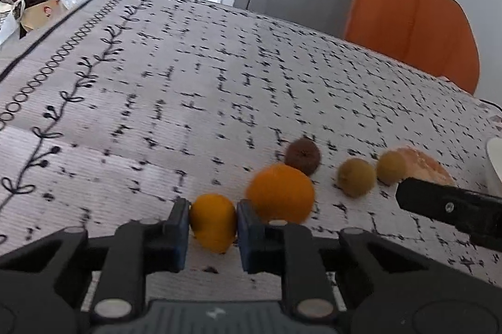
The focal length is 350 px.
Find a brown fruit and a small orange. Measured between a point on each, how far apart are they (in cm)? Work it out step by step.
Brown fruit: at (301, 154), depth: about 22.3 cm
Small orange: at (281, 193), depth: about 17.5 cm
Difference in the image plane: about 2.8 cm
Depth difference = 22.3 - 17.5 = 4.8 cm
Total distance = sqrt(difference in the image plane^2 + depth difference^2) = sqrt(2.8^2 + 4.8^2) = 5.6 cm
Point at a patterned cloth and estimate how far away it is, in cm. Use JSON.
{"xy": [147, 99], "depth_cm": 24.7}
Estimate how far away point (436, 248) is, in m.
0.20
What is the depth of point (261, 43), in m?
0.40
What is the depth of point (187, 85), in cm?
27.7
